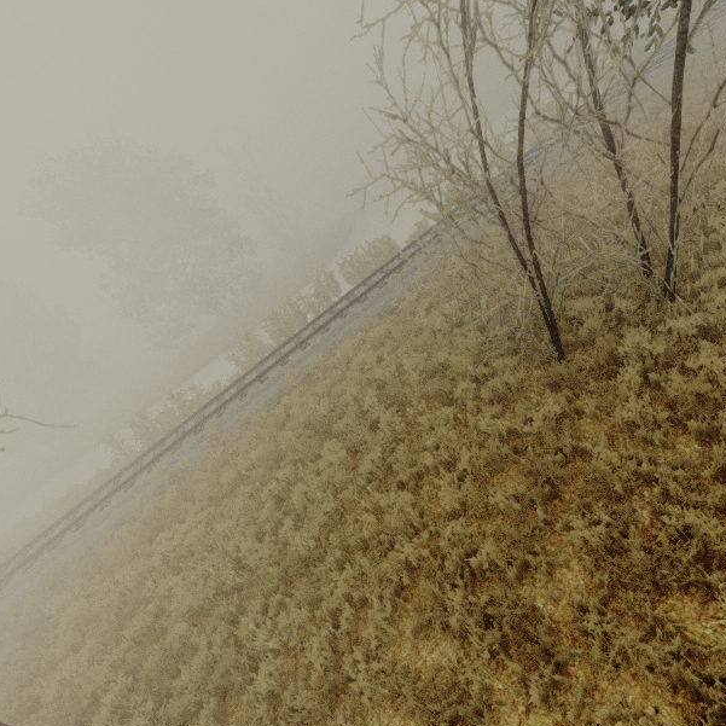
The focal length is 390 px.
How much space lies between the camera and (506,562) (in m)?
4.90

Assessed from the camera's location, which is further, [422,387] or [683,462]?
[422,387]

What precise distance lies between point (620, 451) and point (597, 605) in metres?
1.92

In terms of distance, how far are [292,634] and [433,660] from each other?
6.61 ft

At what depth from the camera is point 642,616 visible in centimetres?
378

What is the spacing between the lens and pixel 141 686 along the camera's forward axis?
616 cm

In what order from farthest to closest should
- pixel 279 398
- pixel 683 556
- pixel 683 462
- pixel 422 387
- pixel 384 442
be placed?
pixel 279 398 > pixel 422 387 > pixel 384 442 > pixel 683 462 > pixel 683 556

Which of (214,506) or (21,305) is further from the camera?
(21,305)

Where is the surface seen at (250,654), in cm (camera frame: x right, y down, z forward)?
(-167, 431, 583)

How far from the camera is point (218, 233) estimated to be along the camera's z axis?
3424 cm

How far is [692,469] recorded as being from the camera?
15.1 feet

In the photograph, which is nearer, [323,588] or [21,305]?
[323,588]

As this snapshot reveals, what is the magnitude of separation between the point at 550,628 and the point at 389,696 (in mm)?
1952

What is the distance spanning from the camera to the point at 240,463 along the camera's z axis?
10.9 meters

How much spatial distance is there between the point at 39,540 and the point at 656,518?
63.5ft

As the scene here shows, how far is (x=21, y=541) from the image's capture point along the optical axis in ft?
55.7

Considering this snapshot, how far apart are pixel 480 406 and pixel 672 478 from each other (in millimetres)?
3265

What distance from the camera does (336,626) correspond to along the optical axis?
5.61m

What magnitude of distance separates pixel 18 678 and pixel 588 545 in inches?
507

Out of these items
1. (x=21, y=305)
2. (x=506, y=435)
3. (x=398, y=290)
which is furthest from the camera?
(x=21, y=305)

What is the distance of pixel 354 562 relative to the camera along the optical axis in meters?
6.06
